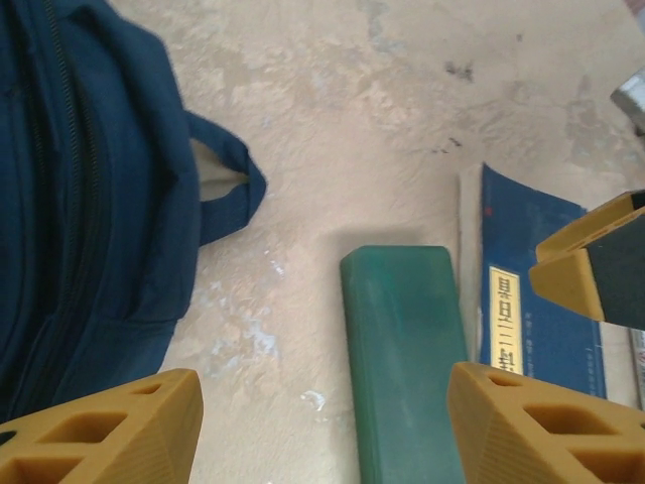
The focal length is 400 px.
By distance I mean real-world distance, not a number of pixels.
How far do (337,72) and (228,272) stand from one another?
0.173 metres

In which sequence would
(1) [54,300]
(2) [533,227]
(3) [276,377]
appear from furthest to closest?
(2) [533,227], (3) [276,377], (1) [54,300]

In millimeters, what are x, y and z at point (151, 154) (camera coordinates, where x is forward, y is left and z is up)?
(174, 74, 39)

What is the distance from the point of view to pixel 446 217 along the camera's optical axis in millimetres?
294

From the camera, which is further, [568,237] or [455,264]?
[455,264]

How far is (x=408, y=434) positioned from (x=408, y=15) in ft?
1.072

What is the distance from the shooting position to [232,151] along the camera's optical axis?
228mm

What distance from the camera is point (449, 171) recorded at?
1.006ft

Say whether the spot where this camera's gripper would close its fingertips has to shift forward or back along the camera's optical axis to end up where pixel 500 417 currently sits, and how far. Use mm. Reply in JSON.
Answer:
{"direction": "back", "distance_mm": 25}

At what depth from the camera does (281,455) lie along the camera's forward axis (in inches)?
8.33

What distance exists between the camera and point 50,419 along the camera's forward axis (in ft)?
0.226

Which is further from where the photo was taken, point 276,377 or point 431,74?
point 431,74

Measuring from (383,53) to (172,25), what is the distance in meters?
0.160

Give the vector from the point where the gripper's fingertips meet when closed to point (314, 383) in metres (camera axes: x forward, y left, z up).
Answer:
(0.135, 0.004, -0.047)

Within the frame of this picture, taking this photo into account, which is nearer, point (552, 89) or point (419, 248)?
point (419, 248)

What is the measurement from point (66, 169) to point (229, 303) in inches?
4.23

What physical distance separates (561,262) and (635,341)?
0.762 ft

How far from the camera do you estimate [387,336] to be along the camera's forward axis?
22.9cm

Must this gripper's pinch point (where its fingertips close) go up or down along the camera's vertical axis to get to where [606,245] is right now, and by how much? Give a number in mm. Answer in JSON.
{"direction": "up", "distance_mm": 33}

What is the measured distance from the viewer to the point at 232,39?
0.890ft

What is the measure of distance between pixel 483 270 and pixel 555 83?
9.41 inches

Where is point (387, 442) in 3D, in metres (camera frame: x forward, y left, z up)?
(0.216, -0.038, -0.110)

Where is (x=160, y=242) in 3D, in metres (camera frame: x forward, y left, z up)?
(0.169, 0.068, 0.000)

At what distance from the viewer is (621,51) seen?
0.443 metres

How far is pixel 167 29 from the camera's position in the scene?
25.6 centimetres

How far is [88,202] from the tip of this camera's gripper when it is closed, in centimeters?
12.0

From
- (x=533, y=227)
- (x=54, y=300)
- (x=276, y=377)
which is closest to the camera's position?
(x=54, y=300)
